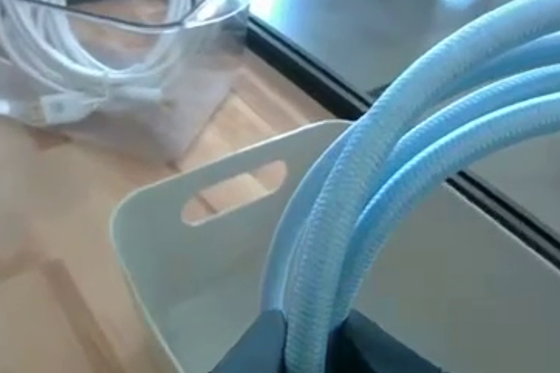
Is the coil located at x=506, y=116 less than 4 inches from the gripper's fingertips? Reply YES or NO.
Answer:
YES
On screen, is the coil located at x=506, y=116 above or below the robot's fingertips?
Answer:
above
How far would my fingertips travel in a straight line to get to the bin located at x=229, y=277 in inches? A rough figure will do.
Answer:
approx. 6 inches
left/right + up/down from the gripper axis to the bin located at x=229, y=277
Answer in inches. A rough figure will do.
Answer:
left 1 inch / down 2 inches
